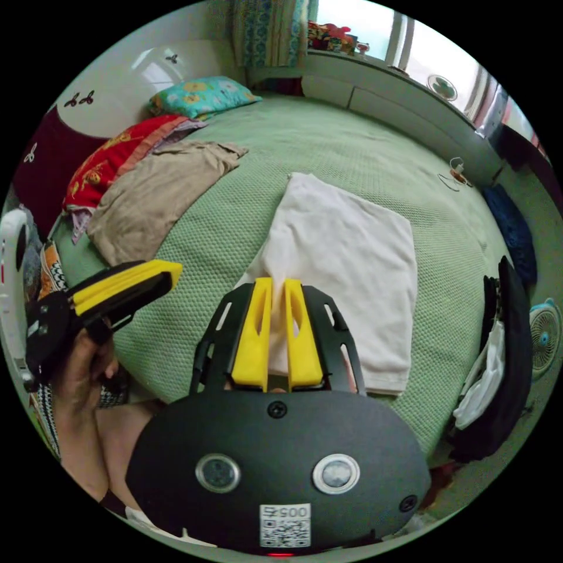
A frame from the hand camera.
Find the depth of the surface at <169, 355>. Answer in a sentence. In this image, the depth of the surface at <169, 355> is roughly 190 mm.
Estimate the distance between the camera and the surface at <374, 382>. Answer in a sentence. Looking through the camera, the surface at <374, 382> is about 168 mm away.
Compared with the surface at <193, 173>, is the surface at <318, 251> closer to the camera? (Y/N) Y
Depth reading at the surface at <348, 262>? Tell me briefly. The depth at the surface at <348, 262> is 215 mm.
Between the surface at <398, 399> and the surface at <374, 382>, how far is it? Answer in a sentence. The segment joining the surface at <374, 382> and the surface at <398, 399> has a length of 62 mm.
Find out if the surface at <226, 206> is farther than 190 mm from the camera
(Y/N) Y
